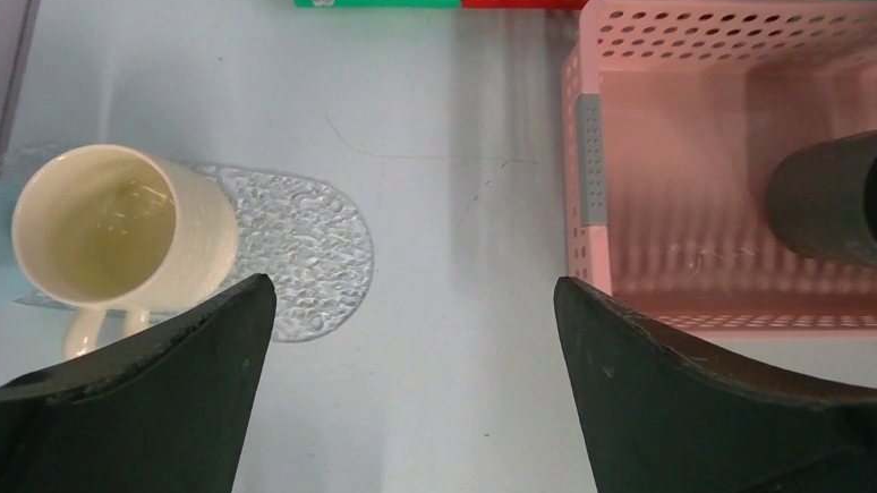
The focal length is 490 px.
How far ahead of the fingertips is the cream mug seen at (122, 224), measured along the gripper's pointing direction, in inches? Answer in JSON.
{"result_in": 5.6}

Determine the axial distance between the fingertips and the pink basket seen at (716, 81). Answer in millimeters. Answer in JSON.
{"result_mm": 253}

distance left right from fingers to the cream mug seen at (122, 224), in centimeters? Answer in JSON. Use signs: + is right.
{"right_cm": -20.7}

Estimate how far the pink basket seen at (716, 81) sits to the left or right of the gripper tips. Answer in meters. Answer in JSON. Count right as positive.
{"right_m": 0.238}

